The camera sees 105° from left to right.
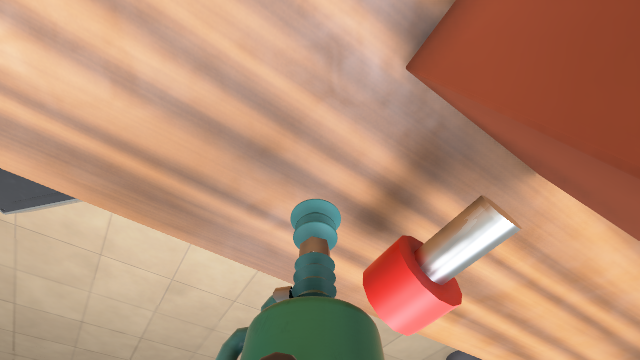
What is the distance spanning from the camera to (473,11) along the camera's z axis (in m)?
0.120

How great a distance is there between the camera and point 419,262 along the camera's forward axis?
15.8cm

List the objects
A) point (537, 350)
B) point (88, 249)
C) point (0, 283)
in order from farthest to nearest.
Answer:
point (0, 283) → point (88, 249) → point (537, 350)

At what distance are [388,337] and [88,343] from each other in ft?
7.431

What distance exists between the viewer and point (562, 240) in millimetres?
245

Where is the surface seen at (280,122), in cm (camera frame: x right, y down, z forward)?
(-2.9, -4.2, 18.3)

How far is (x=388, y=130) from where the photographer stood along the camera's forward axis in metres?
0.187

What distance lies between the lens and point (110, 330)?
1798 mm

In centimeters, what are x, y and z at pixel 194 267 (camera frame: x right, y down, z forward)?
(-73.0, 50.9, 145.1)

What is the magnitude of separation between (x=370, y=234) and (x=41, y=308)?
2501 millimetres

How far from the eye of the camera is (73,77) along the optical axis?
0.167 m

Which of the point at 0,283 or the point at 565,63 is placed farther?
the point at 0,283

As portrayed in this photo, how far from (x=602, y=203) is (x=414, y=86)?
0.113 m

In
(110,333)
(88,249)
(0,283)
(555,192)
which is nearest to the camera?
(555,192)

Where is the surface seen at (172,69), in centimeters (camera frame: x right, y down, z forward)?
(-9.7, -7.3, 16.5)

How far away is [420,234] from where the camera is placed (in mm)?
241

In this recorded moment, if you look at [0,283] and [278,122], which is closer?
[278,122]

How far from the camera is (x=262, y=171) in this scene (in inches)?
8.06

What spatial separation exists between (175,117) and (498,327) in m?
0.438

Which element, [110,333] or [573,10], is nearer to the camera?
[573,10]

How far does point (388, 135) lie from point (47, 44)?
9.11 inches

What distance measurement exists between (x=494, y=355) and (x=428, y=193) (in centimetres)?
32.8

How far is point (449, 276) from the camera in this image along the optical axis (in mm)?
150
